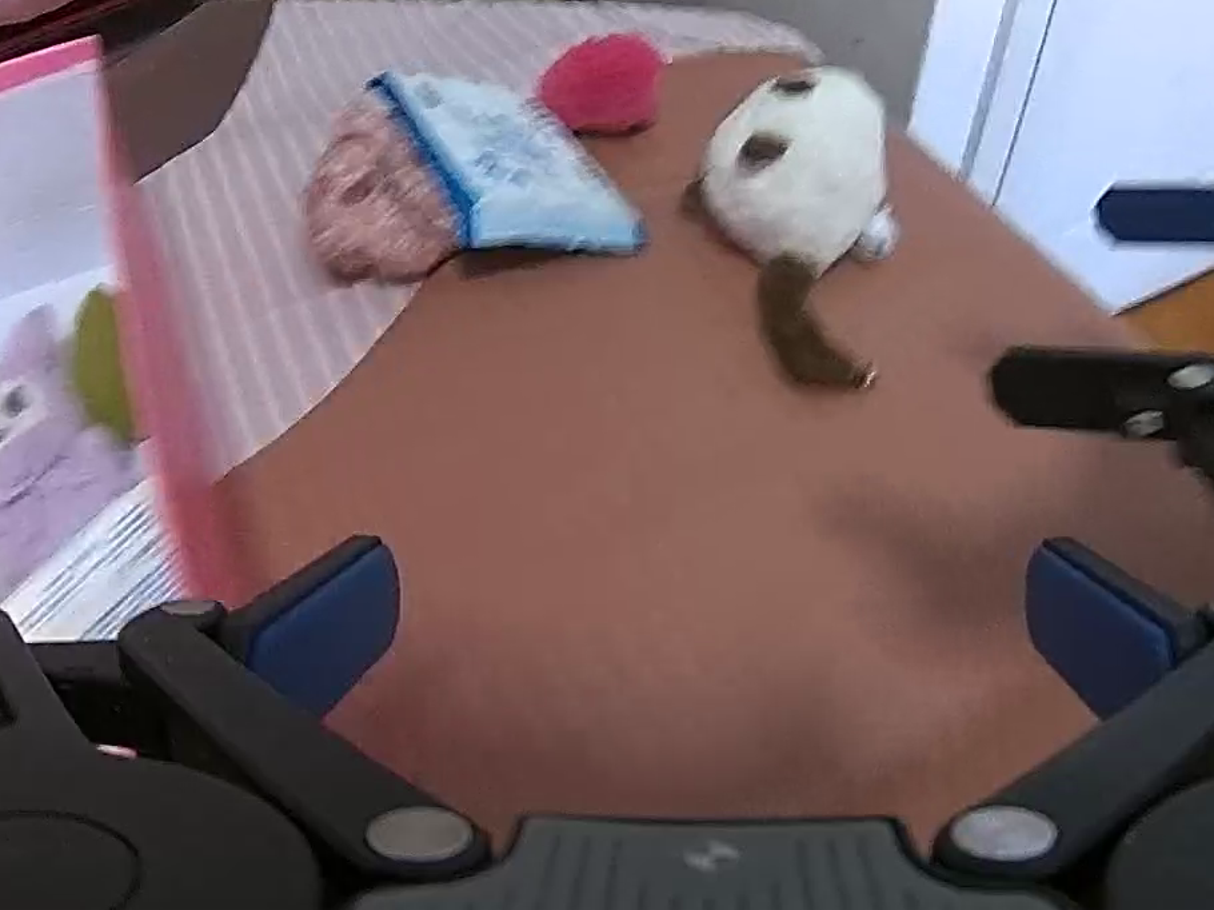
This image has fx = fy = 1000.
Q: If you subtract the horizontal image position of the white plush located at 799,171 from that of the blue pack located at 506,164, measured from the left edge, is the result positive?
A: no
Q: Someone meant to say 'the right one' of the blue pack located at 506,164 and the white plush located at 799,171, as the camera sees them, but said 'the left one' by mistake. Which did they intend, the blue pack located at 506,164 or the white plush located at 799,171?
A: the white plush
